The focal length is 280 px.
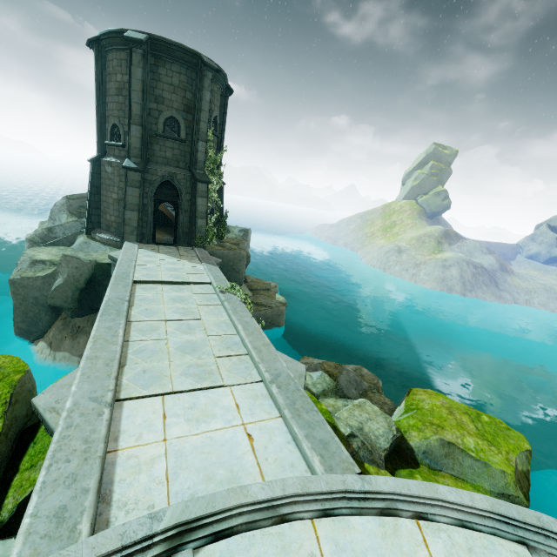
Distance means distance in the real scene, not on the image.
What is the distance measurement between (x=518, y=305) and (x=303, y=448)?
46559 millimetres

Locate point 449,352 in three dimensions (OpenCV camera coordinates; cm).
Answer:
(1952, 839, 3178)

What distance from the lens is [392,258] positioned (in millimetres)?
44562

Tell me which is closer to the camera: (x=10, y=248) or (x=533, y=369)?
(x=533, y=369)

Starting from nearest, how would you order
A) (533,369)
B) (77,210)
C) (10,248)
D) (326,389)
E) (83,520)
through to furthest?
(83,520) < (326,389) < (77,210) < (533,369) < (10,248)

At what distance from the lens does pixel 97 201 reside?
16.1m

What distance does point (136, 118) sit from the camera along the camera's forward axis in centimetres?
1374

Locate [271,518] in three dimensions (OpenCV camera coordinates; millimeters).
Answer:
(-82, 3012, 3498)

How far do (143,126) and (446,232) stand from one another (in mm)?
48043

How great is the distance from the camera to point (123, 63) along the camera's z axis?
1361 centimetres

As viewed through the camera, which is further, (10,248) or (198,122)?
(10,248)

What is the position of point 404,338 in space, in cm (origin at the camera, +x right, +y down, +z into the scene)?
(1449, 697, 3209)

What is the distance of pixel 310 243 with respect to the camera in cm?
6806

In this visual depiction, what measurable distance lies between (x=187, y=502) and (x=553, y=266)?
7706cm

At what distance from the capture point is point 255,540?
10.8 feet

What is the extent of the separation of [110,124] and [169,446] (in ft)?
54.4

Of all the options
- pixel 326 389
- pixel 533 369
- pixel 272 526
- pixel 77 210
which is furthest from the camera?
pixel 533 369

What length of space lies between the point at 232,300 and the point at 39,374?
9902mm

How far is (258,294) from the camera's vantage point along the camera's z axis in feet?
69.4

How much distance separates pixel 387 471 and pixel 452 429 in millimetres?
2728

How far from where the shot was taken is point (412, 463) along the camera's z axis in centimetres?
805

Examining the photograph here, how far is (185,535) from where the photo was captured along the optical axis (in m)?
3.16

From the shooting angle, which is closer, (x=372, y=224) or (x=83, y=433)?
(x=83, y=433)
